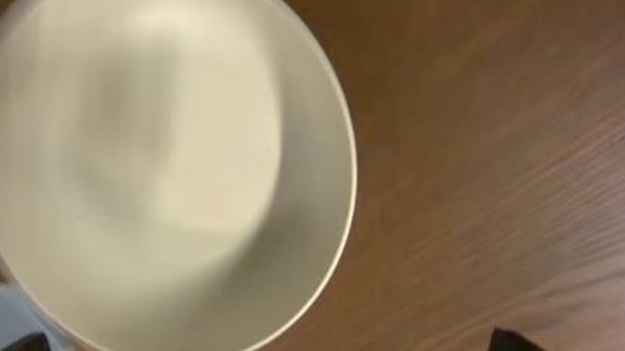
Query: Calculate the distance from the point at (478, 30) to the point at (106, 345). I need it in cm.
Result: 25.4
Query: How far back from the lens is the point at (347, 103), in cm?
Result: 25.9
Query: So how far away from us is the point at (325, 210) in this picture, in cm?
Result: 26.0
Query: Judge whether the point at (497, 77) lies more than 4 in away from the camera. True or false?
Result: true
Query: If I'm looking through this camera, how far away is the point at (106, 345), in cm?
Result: 24.7
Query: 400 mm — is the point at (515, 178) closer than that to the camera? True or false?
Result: true
